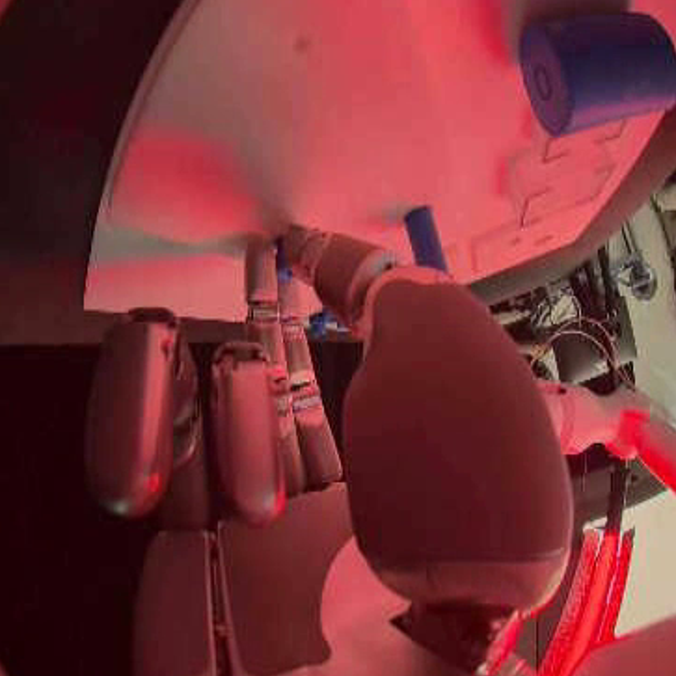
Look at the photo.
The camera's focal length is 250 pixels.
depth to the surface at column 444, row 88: 0.07 meters
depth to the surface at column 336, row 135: 0.09 meters
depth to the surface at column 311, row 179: 0.10 meters
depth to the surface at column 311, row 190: 0.11 meters
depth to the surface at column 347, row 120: 0.08 meters
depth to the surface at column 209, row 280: 0.16 meters
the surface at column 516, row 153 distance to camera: 0.10 meters
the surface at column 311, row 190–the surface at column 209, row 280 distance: 0.09 meters
